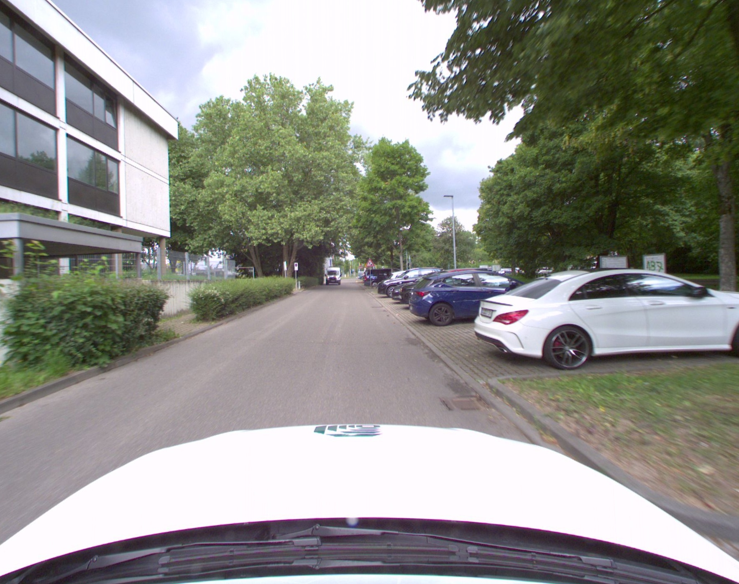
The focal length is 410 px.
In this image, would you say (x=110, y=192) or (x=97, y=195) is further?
(x=110, y=192)

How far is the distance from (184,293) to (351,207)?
2317cm

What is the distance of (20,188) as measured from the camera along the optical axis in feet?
36.1

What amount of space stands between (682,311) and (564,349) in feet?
5.85

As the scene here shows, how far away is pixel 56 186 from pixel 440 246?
4368 cm

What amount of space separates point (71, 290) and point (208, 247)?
131ft

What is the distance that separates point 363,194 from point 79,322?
2501cm

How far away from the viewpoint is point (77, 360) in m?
6.07

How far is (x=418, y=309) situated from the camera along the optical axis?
11477mm

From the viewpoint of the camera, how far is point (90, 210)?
14.1 meters

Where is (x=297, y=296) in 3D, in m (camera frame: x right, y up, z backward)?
(-5.11, -0.30, -28.19)

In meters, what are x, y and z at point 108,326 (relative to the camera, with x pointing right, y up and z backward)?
(-4.52, -0.59, -6.75)

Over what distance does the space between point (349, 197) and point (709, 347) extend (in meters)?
37.1

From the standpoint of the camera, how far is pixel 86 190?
1420 centimetres

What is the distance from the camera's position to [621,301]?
6257 mm

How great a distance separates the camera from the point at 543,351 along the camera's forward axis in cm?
624

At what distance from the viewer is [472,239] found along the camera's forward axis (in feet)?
170

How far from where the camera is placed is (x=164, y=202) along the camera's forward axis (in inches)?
800

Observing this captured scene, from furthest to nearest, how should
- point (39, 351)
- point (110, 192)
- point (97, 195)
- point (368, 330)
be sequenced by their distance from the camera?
1. point (110, 192)
2. point (97, 195)
3. point (368, 330)
4. point (39, 351)

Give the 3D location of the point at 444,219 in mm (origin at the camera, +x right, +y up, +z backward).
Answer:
(9501, 9306, -52627)

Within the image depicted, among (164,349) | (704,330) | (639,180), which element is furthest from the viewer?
(639,180)

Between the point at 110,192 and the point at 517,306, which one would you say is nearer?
the point at 517,306

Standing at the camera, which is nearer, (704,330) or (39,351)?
(39,351)
